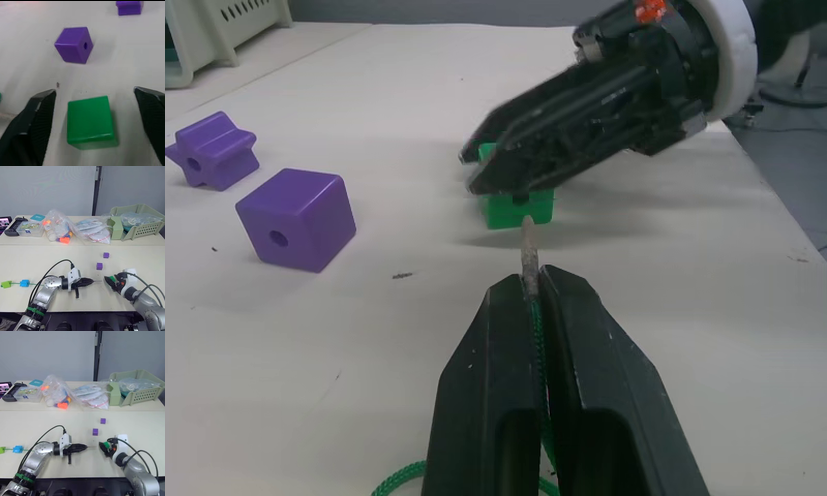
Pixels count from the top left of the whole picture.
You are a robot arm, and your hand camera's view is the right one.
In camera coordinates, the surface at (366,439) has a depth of 11 cm.
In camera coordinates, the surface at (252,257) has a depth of 17 cm.
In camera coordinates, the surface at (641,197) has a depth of 20 cm.
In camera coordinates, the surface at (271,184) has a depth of 16 cm.
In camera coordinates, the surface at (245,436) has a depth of 11 cm.
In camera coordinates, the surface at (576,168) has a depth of 16 cm.
